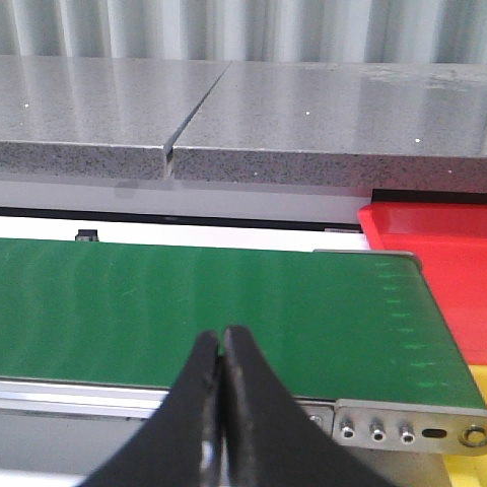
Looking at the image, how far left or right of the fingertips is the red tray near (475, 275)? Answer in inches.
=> 9.5 in to the right.
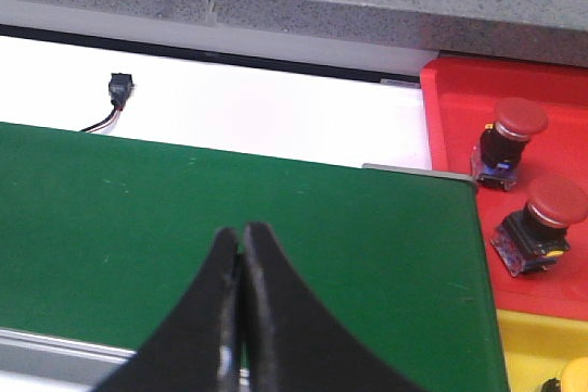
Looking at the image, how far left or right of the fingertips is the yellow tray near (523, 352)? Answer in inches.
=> 7.3 in to the right.
